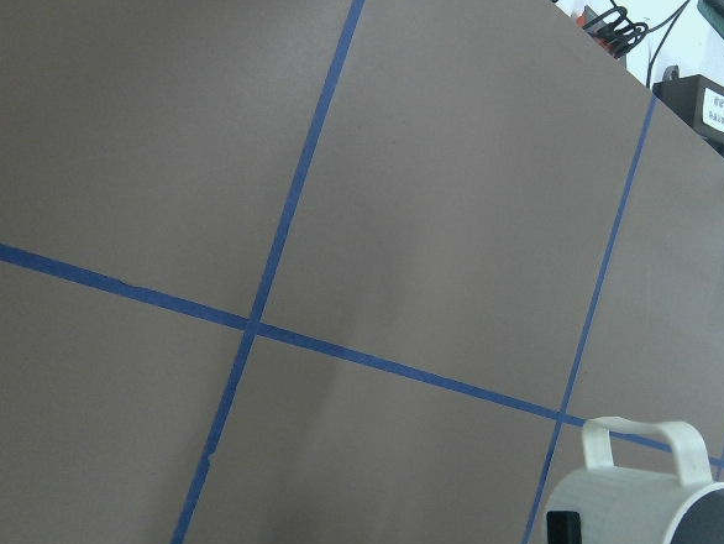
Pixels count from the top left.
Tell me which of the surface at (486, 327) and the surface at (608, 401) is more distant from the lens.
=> the surface at (608, 401)
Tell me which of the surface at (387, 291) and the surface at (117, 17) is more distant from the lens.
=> the surface at (387, 291)
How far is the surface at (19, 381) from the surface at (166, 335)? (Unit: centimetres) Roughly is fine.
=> ~9 centimetres
